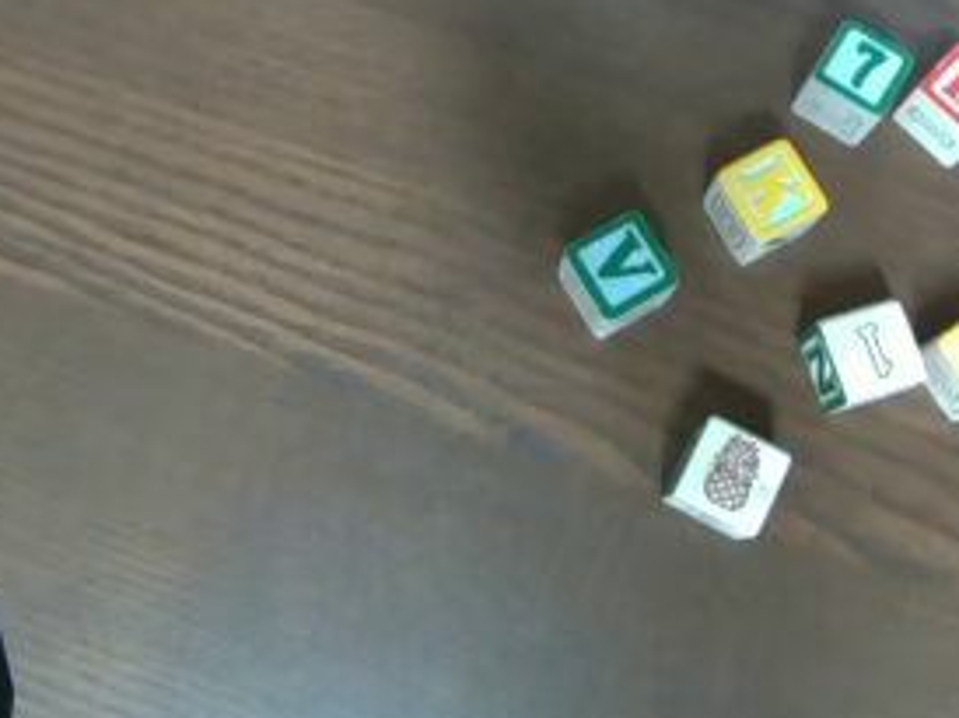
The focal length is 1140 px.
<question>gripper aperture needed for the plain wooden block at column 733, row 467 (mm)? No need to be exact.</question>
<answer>31 millimeters</answer>
